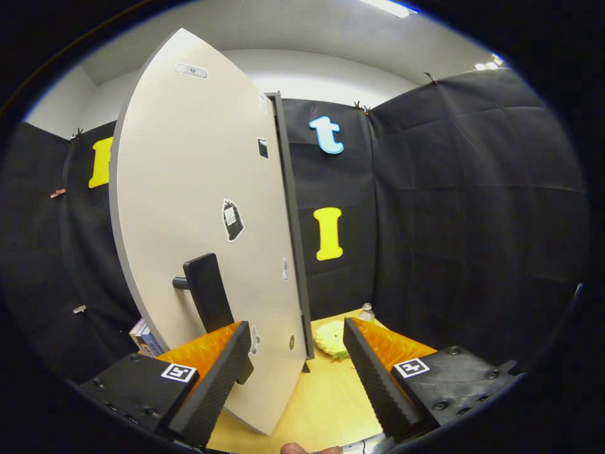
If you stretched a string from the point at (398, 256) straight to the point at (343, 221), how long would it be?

about 0.381 metres

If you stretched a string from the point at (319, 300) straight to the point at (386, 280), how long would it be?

about 0.413 metres

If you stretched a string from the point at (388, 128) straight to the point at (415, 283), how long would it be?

about 0.969 metres

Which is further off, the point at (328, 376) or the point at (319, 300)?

the point at (319, 300)

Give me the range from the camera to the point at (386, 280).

about 1.105 metres

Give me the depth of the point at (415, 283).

about 0.916 metres

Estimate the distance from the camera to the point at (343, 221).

about 1.068 metres

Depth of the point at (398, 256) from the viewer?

about 1.034 metres

